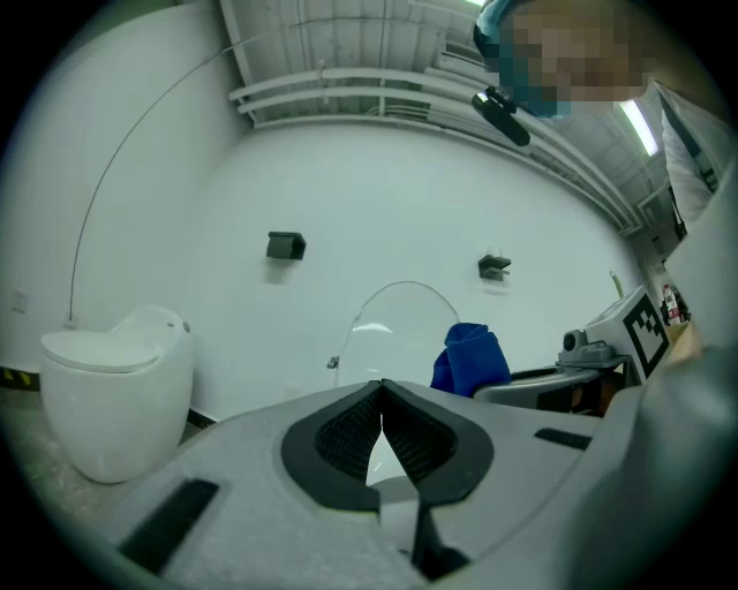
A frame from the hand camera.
Operator: What's the camera depth reading for the spot at pixel (x=442, y=239)?
Robot: I'd estimate 92.9 cm.
Operator: Quick one: depth of the lid at (x=397, y=327)?
Robot: 47.2 cm or so.
Operator: Let me know the depth of the spot at pixel (x=474, y=186).
Robot: The depth is 108.3 cm.
Operator: How far is the spot at pixel (x=442, y=239) to the lid at (x=397, y=327)?
Robot: My estimate is 69.2 cm.
Operator: Is distance camera to the spot at pixel (x=472, y=213) smaller than 50 cm? Yes or no?
Robot: No
